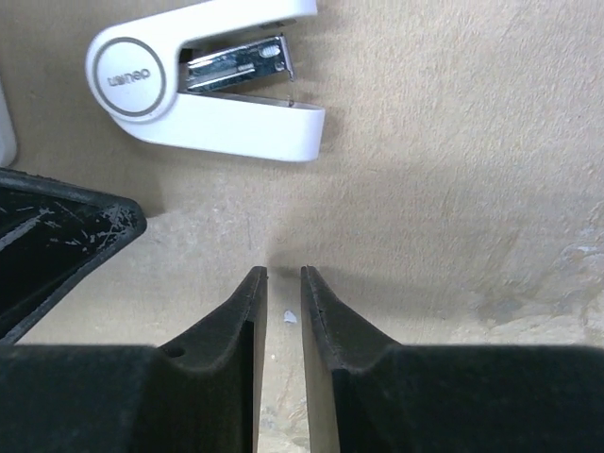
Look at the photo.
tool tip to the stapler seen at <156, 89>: 7.5 cm
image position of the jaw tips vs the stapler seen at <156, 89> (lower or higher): lower
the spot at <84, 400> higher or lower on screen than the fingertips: lower
